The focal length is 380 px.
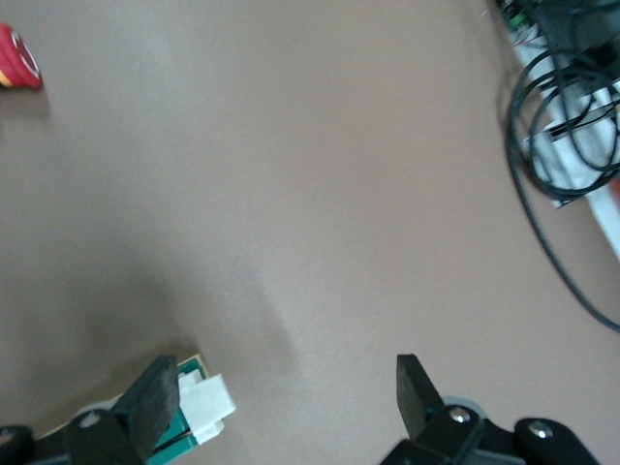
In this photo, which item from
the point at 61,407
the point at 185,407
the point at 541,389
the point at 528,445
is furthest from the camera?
the point at 541,389

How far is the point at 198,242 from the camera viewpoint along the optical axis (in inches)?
10.97

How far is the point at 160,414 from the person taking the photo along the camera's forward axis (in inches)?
5.24

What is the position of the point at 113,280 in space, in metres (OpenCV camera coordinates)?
(-0.138, 0.032, 0.259)

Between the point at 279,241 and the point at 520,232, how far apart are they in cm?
23.4

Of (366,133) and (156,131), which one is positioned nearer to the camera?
(156,131)

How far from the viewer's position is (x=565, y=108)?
0.39 meters

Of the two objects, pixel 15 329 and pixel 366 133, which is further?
pixel 366 133

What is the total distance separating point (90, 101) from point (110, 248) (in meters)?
0.11

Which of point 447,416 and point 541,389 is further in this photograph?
point 541,389

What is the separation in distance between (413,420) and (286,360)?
0.17 meters

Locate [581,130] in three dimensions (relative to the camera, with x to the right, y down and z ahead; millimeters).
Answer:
(291, -112, 401)

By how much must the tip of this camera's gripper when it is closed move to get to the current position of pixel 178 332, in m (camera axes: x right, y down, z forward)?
(-0.084, 0.010, 0.100)

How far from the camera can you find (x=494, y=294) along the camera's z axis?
33.7 cm

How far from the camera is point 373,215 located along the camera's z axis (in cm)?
32.0

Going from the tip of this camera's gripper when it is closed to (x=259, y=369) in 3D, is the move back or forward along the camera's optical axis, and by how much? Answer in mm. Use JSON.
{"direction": "forward", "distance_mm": 110}

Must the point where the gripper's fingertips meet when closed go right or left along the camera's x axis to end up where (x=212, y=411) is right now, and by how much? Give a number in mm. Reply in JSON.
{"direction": "left", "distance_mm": 47}

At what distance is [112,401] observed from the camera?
9.10 inches

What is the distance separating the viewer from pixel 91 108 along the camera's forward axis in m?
0.28

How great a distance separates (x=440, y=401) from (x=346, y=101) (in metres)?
0.28

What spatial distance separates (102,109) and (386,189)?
0.764 ft

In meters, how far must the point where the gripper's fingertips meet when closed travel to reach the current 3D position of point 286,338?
0.12

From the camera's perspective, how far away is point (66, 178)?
0.26 meters

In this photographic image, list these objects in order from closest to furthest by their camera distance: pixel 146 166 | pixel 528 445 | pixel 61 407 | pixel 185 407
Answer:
pixel 528 445 → pixel 185 407 → pixel 61 407 → pixel 146 166

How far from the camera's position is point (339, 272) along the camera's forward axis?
0.994ft

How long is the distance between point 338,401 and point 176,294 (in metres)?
0.15

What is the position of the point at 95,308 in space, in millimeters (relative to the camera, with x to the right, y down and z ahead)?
(-148, 51, 253)
